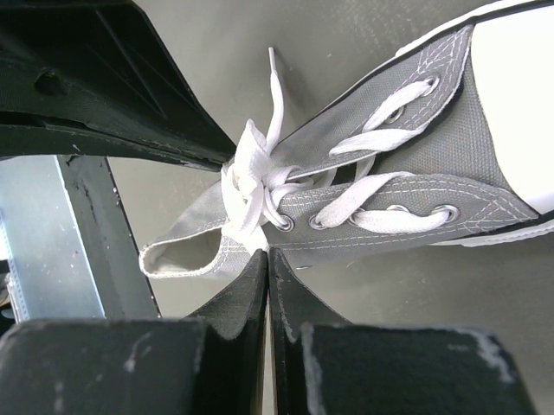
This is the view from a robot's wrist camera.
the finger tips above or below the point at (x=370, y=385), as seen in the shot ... Above
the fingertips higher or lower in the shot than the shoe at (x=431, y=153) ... Lower
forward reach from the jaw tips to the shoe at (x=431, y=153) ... 1.7 centimeters
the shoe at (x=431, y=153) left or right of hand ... Right
